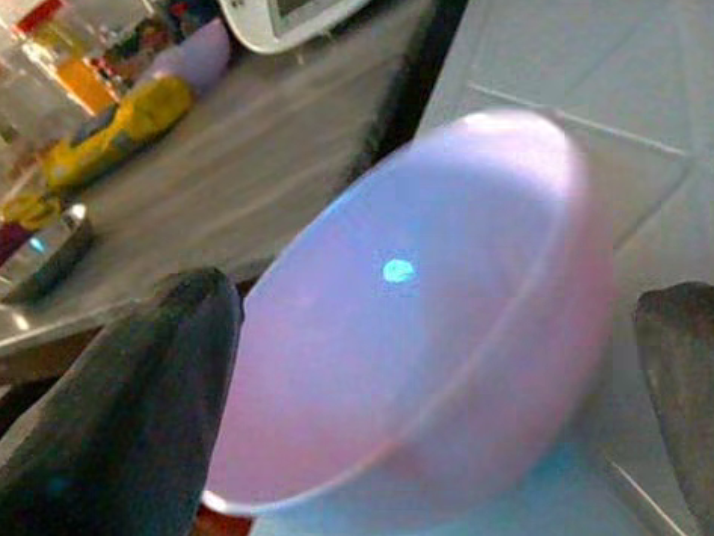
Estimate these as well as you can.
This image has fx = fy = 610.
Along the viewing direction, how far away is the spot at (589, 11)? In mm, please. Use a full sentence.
The camera's distance to the spot at (589, 11) comes out to 379 mm.
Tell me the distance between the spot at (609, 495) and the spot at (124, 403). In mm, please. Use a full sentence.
The real-world distance between the spot at (609, 495) and the spot at (124, 403) is approximately 137 mm.
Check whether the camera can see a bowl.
yes
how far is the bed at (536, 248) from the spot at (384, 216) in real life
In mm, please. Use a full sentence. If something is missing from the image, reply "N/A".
N/A
